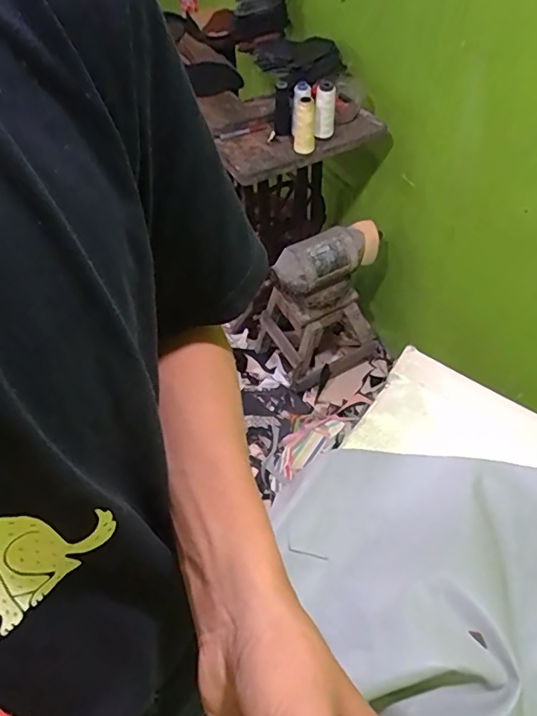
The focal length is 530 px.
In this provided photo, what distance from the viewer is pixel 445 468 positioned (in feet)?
2.24

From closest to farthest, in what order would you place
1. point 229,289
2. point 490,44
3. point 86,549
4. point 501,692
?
point 86,549, point 229,289, point 501,692, point 490,44

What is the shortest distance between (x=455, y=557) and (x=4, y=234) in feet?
1.86

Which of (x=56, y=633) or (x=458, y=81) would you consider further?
(x=458, y=81)

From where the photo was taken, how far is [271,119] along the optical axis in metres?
1.19

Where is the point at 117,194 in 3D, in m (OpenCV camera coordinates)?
(-0.071, -0.077, 0.250)

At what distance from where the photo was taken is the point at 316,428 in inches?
57.94

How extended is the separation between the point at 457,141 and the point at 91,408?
1.15 meters

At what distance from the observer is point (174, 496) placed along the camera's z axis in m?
0.32

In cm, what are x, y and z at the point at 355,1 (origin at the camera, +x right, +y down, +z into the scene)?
(20.5, -84.4, 125.6)

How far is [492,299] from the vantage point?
120.9cm

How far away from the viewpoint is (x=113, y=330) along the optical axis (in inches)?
9.76

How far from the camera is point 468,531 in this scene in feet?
2.03

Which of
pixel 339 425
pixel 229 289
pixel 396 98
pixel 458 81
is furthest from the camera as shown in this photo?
pixel 339 425

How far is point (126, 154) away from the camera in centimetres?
24.8

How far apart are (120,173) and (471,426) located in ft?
2.04

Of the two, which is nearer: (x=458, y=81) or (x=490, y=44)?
(x=490, y=44)

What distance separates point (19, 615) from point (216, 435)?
0.14 m

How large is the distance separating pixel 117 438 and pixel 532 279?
1.09 m

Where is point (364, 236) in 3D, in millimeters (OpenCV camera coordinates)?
(237, -301, 1313)

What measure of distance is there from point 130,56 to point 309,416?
4.386ft

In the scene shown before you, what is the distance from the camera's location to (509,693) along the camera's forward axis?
49.6 centimetres

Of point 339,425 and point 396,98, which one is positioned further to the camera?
point 339,425
